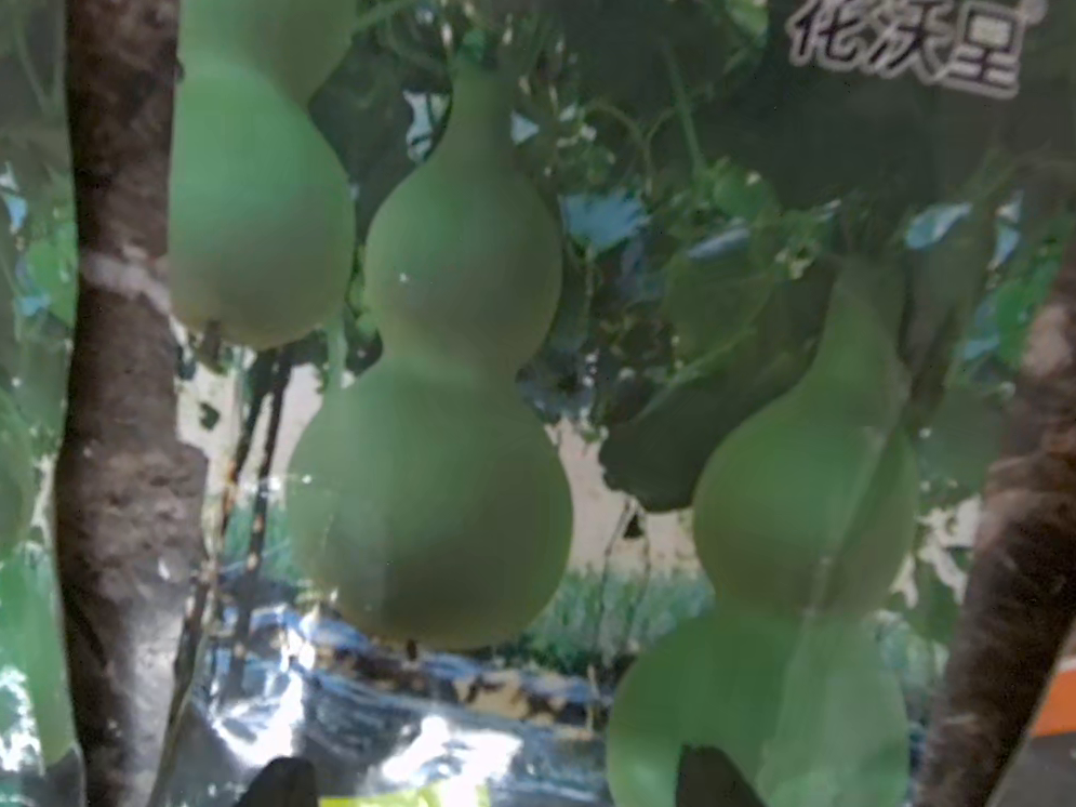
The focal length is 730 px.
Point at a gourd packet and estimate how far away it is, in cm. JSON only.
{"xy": [638, 142], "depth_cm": 9.1}
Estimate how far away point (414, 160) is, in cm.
9.4
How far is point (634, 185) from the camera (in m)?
0.091
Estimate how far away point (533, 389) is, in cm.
9.6
